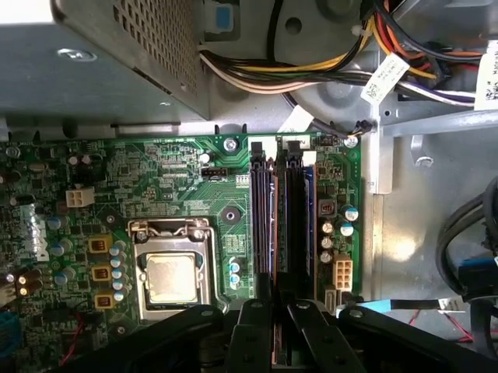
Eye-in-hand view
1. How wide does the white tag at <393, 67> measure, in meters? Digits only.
0.012
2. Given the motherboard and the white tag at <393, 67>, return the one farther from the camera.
motherboard
